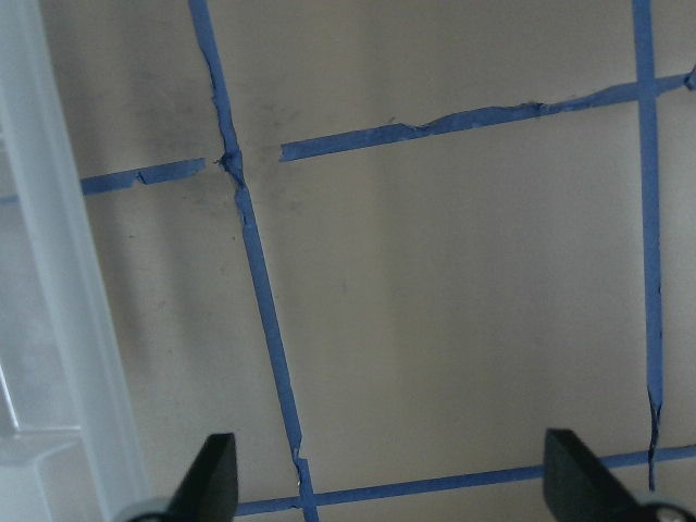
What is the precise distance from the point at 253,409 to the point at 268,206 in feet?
0.458

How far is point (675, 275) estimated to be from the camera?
12.26 inches

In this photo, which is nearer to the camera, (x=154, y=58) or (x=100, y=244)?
(x=154, y=58)

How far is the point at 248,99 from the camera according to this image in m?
0.291

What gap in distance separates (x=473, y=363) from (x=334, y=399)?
0.095 meters

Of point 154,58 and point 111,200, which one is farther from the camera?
point 111,200

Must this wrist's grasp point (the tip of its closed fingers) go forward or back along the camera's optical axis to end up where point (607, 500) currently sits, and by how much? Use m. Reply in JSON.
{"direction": "back", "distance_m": 0.049}

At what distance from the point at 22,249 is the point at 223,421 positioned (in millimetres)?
170

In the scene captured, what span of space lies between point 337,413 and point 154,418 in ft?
0.412

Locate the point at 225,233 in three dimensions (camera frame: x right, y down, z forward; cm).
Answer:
(-8.0, -1.5, 31.1)

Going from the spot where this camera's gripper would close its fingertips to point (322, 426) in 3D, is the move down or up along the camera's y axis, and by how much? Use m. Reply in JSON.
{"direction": "down", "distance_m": 0.055}

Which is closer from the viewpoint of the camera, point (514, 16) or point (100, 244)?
point (514, 16)

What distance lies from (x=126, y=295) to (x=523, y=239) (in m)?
0.253

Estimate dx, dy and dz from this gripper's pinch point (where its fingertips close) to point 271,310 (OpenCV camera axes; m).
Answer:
(-0.064, -0.026, 0.163)

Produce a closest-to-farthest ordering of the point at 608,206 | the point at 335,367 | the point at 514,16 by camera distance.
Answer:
1. the point at 514,16
2. the point at 608,206
3. the point at 335,367

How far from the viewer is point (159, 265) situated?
31.7 cm

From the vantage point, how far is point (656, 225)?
0.304 meters

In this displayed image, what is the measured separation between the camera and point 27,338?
333mm

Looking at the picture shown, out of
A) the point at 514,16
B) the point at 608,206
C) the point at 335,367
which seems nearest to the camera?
the point at 514,16

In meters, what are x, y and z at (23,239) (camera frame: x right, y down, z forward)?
(-0.209, -0.011, 0.316)

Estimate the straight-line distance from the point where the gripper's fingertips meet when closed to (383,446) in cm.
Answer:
19.9

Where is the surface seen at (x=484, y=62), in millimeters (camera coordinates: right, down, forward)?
(73, -110, 283)

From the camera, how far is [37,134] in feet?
0.982

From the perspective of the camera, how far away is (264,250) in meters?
0.313

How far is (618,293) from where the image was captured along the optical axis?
0.315 meters

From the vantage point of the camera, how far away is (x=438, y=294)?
0.318 meters

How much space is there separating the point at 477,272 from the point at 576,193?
0.075 metres
